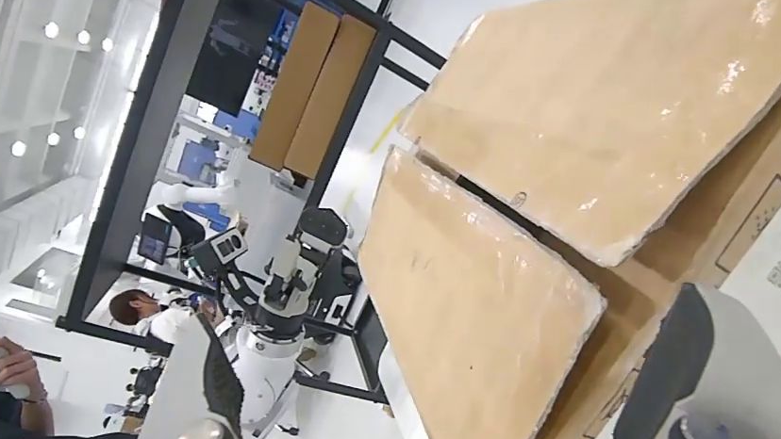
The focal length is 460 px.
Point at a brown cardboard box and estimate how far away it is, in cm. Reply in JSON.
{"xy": [316, 27], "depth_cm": 78.4}
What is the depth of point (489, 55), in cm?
31.3
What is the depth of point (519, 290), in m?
0.201
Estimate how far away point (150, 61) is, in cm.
71.5
